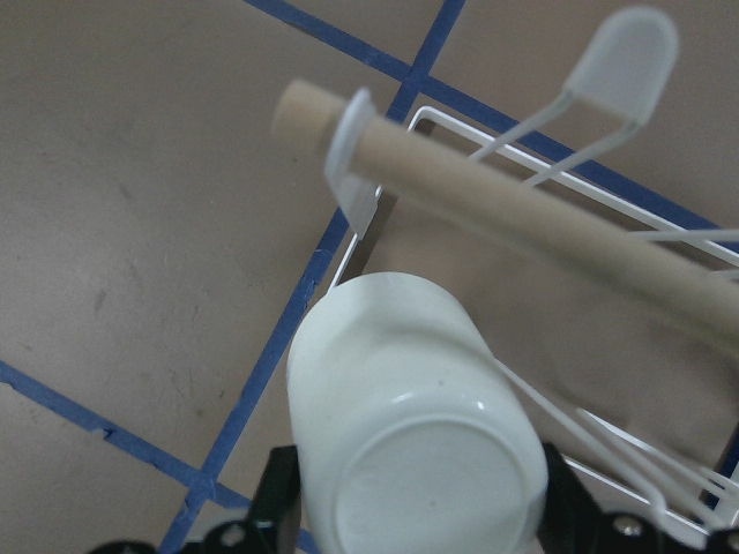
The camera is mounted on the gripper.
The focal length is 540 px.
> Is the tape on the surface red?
No, it's blue.
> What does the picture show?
A black gripper holds a white cup beside a white wire rack with a wooden rod, above a brownish surface marked with lines of tape.
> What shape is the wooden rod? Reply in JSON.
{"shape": "cylinder"}
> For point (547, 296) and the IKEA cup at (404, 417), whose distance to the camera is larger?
Point (547, 296)
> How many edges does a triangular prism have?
A triangular prism has nine edges.
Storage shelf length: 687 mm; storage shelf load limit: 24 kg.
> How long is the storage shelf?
The storage shelf is 687 mm long.
